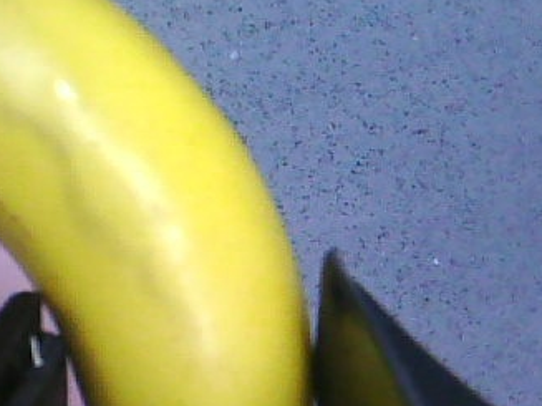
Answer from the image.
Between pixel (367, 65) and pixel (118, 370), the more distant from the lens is pixel (367, 65).
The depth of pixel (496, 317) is 17.7 in.
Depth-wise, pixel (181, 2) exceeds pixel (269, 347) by 9.5 in.
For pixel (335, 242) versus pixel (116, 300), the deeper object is pixel (335, 242).
